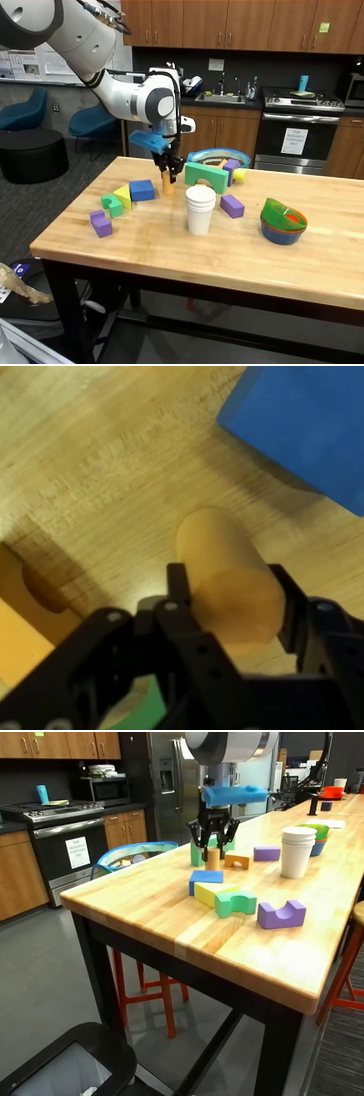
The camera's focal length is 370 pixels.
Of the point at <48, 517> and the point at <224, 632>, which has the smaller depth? point at <224, 632>
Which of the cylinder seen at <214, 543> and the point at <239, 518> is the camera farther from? point at <239, 518>
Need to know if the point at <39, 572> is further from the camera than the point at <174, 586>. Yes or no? yes
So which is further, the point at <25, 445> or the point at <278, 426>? point at <25, 445>
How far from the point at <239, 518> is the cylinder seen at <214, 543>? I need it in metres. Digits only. 0.050
